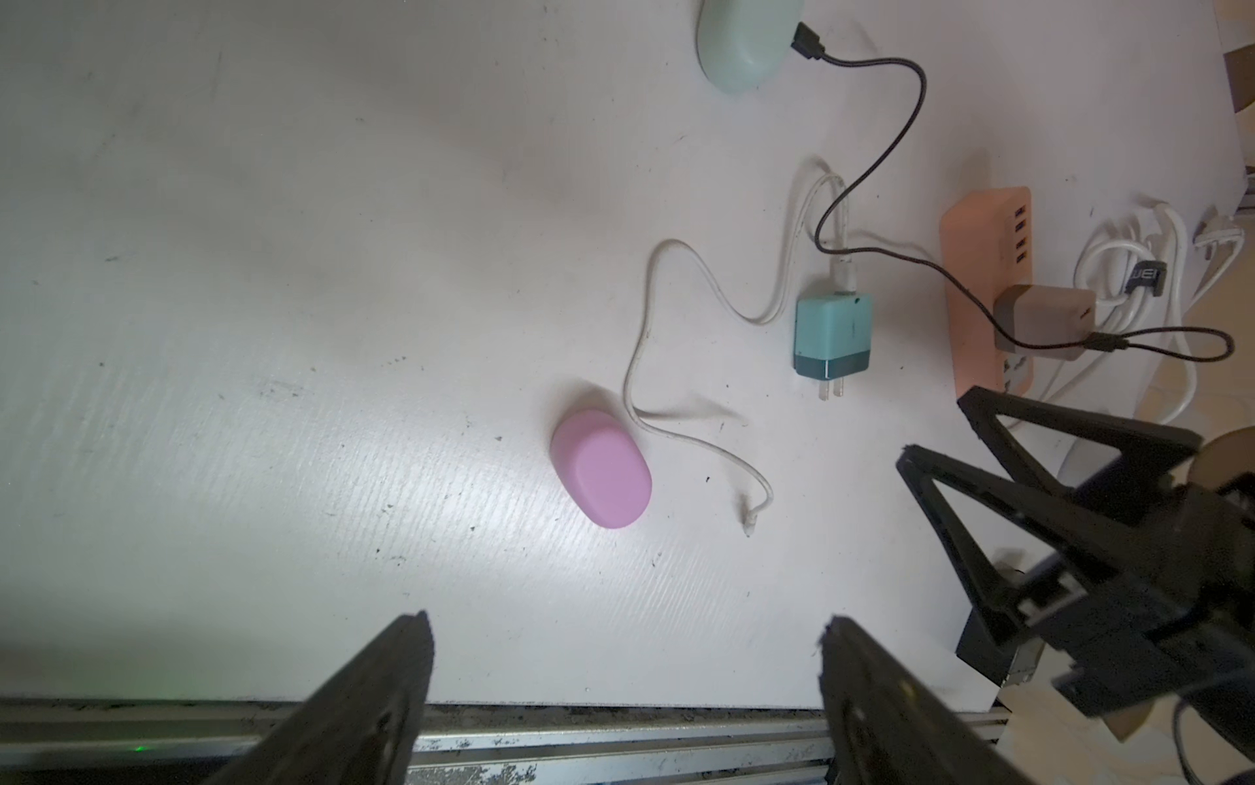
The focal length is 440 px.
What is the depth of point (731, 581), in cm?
30.2
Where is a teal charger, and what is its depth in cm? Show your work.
Position in the image: (834, 317)
Edges: (795, 343), (870, 346)
Size in pixels = √((870 - 795)² + (346 - 343)²) = 75 px
Actual size ≈ 4.4 cm
Distance = focal length × actual size / size in pixels = 440 × 4.4 / 75 = 25.8 cm
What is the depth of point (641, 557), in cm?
26.3
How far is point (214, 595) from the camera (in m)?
0.174
